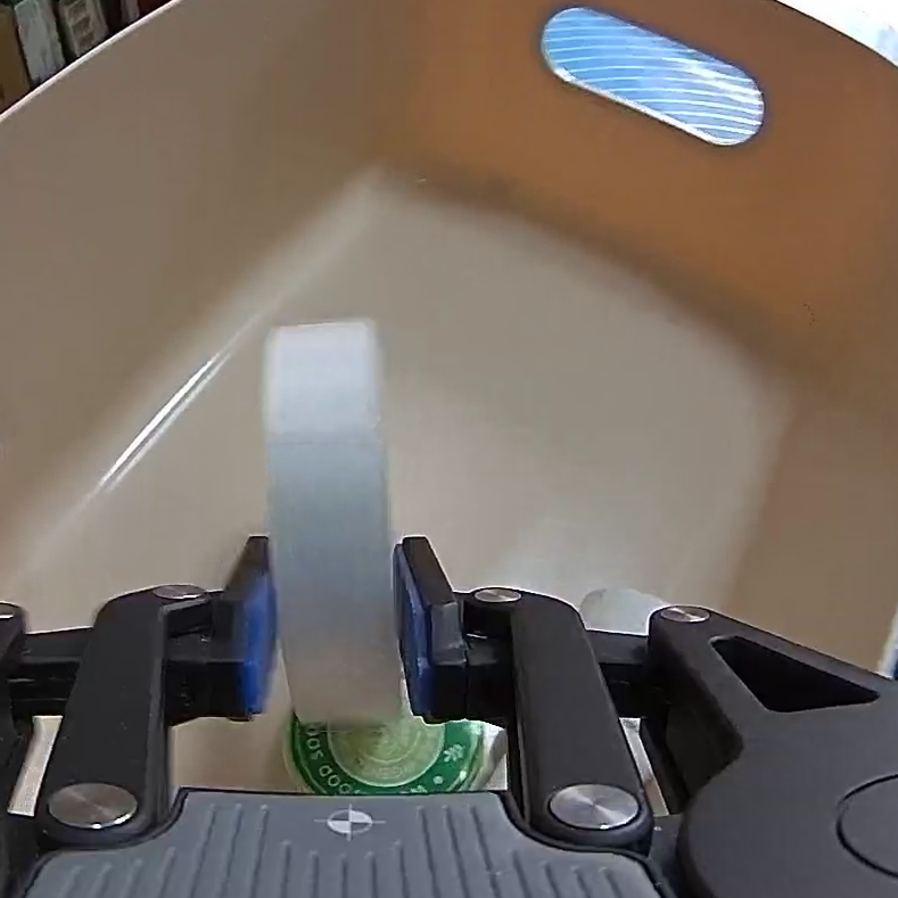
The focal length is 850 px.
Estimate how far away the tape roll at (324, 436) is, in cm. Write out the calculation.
Physical span ≈ 1.8 cm
Opposite edges: (266, 529), (389, 521)
Apparent span = √((389 − 266)² + (529 − 521)²) = 123 px
Distance from the camera = focal length × physical span / apparent span = 850 × 1.8 / 123 = 12.4 cm
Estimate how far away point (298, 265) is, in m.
0.30
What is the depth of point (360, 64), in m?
0.28
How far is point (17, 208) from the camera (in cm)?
19.0
